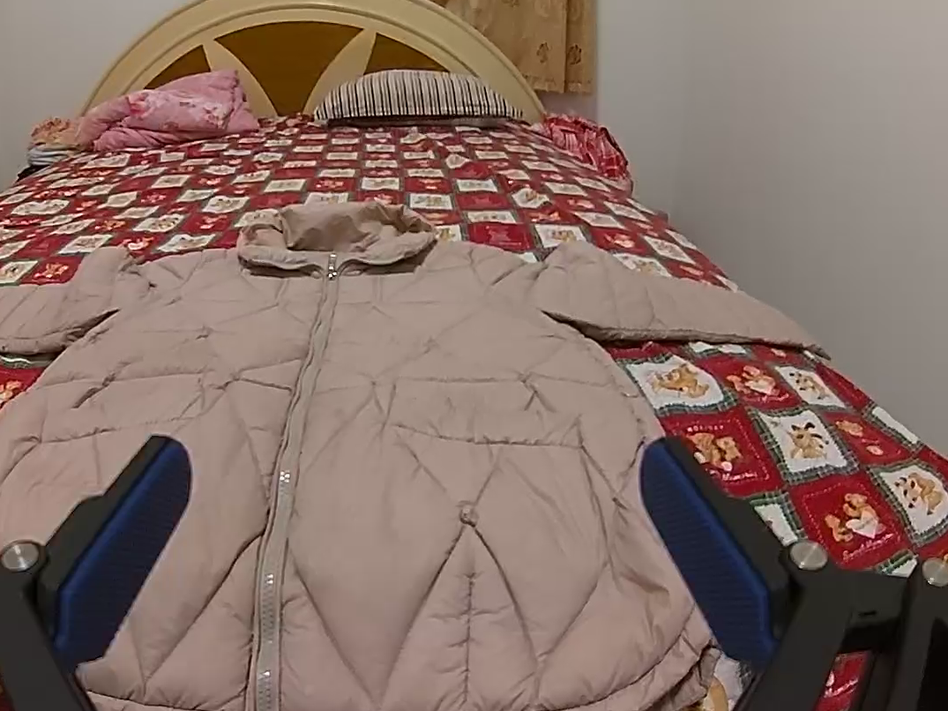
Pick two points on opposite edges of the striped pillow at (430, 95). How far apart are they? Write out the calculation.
Physical span ≈ 52.5 cm
Edges: (326, 96), (500, 95)
Span in the image = √((500 − 326)² + (96 − 95)²) = 174 px
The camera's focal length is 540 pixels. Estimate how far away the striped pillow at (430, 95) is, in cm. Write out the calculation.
Depth = focal length × physical span ÷ span in the image = 540 × 52.5 ÷ 174 = 162.9 cm
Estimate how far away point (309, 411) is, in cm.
35.6
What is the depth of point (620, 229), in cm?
79.3
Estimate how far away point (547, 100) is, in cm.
193.4
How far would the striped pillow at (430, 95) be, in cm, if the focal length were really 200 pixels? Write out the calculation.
Depth = focal length × physical span ÷ span in the image = 200 × 52.5 ÷ 174 = 60.3 cm
